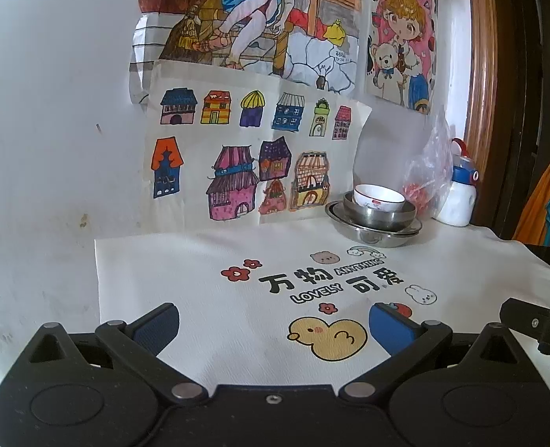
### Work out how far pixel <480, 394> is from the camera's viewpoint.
The camera is 0.047m from pixel <480, 394>.

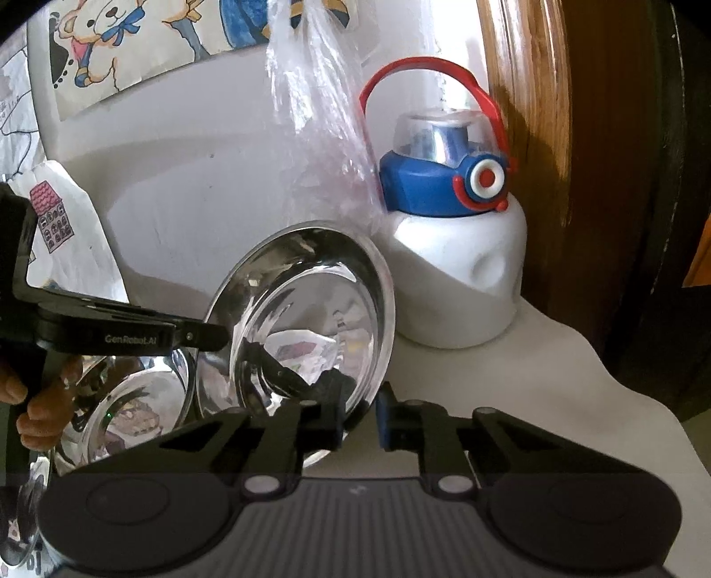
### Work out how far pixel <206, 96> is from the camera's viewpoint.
The camera is 0.196m from pixel <206, 96>.

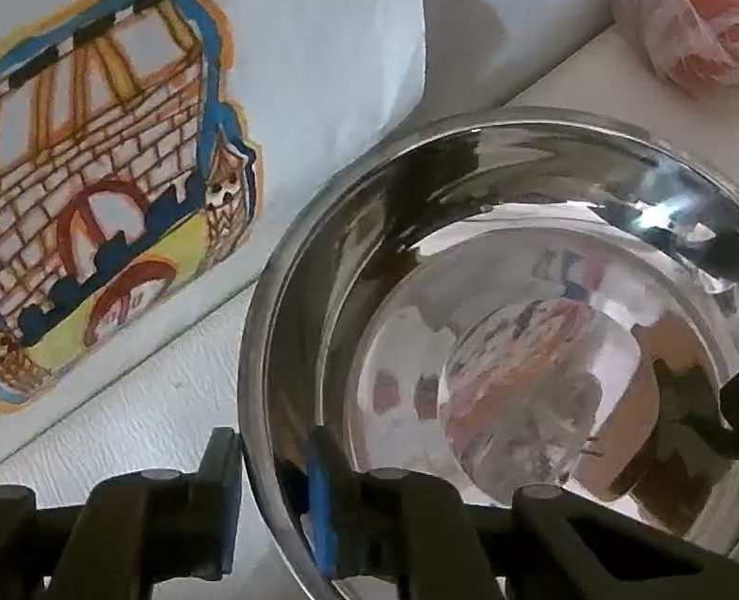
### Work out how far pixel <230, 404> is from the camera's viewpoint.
The camera is 0.188m from pixel <230, 404>.

